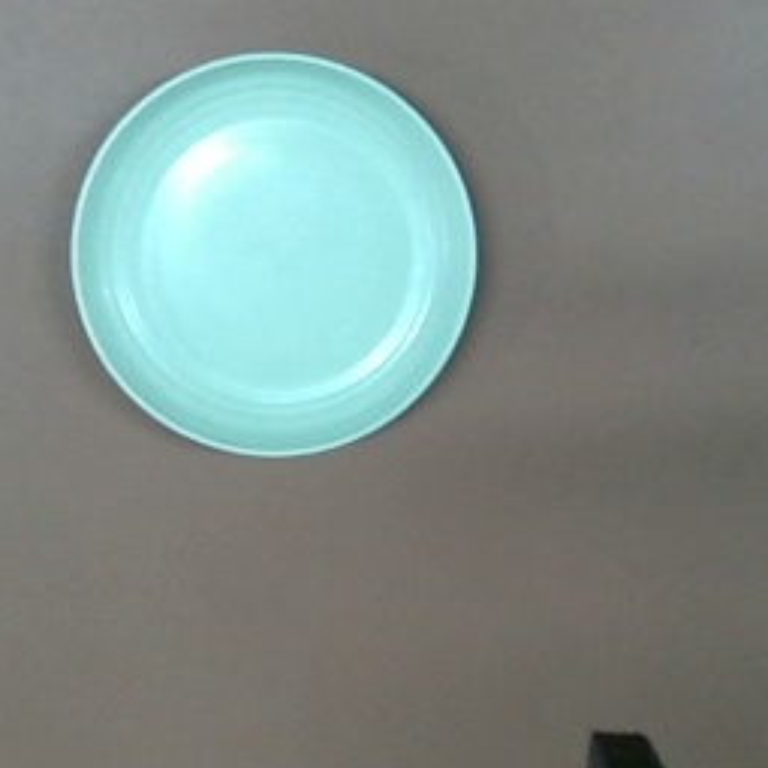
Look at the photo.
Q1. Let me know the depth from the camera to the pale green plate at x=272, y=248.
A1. About 23.4 in.

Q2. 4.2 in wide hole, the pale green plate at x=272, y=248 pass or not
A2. No.

